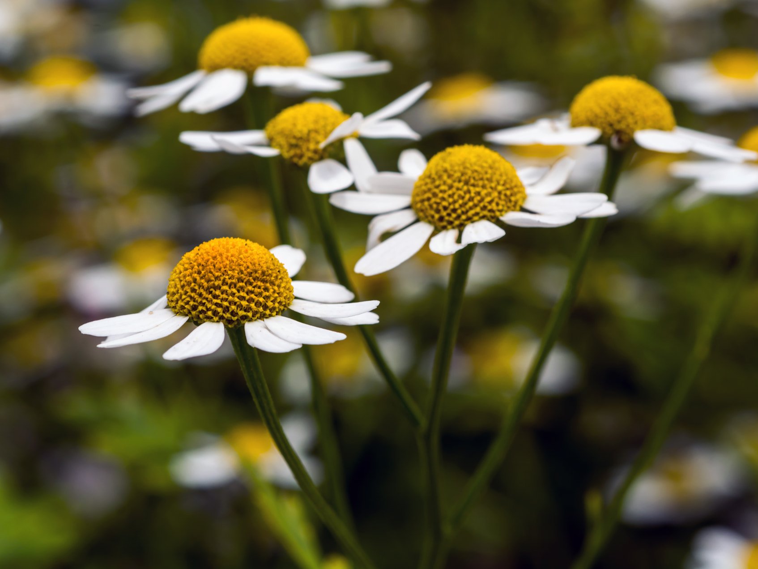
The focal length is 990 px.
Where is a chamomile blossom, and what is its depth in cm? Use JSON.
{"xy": [236, 303], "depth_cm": 7.0}
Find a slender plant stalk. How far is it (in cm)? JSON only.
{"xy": [345, 280], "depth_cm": 8.2}
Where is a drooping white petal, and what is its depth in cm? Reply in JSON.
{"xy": [394, 250], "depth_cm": 7.8}
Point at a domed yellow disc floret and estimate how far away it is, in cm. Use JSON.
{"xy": [229, 283], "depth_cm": 7.1}
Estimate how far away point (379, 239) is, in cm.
8.1
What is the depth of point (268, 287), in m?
0.07
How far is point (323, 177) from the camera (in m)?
0.08
